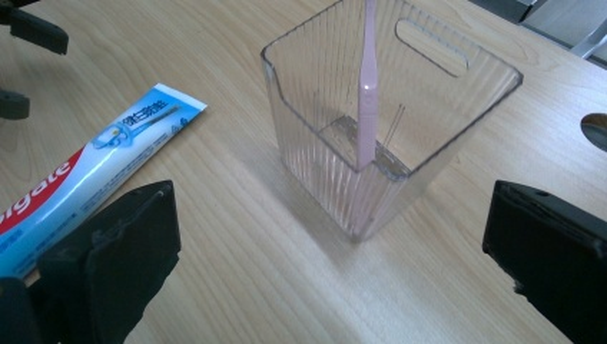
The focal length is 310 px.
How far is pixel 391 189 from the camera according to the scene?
14.3cm

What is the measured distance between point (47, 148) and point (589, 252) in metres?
0.351

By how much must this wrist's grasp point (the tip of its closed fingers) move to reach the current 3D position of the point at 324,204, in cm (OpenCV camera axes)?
(0.7, 1.8, 11.8)

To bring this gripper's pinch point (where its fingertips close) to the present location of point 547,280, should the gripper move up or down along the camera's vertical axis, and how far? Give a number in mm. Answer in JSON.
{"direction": "down", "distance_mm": 18}

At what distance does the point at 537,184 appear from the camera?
0.253 meters

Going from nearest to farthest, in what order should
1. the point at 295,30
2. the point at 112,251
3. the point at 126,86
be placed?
1. the point at 112,251
2. the point at 295,30
3. the point at 126,86

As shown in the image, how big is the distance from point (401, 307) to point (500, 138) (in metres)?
0.179

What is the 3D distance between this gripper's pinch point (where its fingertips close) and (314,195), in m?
0.129

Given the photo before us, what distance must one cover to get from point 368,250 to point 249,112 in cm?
16.3

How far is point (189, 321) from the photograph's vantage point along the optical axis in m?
0.200

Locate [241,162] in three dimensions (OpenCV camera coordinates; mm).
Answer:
(-52, -7, 263)

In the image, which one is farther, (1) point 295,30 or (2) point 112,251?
(1) point 295,30

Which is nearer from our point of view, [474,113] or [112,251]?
[112,251]

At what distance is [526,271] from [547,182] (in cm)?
23.2

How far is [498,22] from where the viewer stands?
367 millimetres

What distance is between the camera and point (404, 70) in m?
0.217

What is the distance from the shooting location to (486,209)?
9.50 inches

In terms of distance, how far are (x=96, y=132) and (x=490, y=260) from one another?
341 mm

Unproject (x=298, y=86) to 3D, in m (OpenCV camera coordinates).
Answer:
(-0.003, -0.060, 0.219)

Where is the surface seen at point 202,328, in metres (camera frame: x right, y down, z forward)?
(-0.064, 0.100, 0.198)

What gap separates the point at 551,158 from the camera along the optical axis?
0.876 feet

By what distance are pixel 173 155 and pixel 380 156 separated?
0.177 meters

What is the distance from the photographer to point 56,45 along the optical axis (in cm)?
28.2

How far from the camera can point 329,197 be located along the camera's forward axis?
0.688ft

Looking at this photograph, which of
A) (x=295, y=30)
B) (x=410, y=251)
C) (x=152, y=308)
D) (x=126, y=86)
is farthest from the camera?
(x=126, y=86)

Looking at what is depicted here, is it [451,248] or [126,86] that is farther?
[126,86]

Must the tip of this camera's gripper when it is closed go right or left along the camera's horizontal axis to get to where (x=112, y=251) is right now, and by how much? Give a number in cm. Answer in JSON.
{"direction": "left", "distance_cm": 4.6}
